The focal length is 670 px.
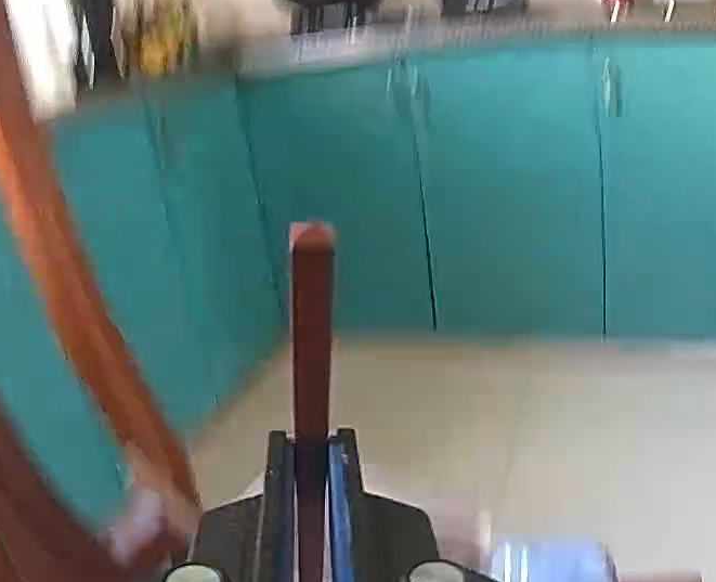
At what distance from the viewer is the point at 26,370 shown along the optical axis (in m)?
0.97

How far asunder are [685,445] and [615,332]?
37.7cm

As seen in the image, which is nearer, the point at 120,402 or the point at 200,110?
the point at 120,402

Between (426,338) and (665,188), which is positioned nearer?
(665,188)

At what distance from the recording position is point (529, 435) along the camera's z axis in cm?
131.7

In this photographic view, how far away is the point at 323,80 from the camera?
1472 millimetres

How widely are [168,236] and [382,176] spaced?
51.6 centimetres

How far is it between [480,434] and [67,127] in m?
0.99

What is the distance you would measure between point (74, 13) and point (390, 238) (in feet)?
2.88

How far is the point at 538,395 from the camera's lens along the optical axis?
4.714 feet

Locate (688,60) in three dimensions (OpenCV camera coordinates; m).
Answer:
(0.688, -0.470, 1.194)

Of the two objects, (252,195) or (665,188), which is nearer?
(665,188)

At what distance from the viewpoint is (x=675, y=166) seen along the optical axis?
129.5 centimetres

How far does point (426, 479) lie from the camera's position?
124.1 cm

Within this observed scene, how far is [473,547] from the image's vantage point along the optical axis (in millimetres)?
325

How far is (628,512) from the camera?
3.493 ft

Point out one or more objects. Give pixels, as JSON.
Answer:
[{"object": "reddish-brown chopstick", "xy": [311, 328]}]

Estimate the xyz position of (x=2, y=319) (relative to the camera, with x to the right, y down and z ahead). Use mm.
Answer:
(-547, 45, 924)
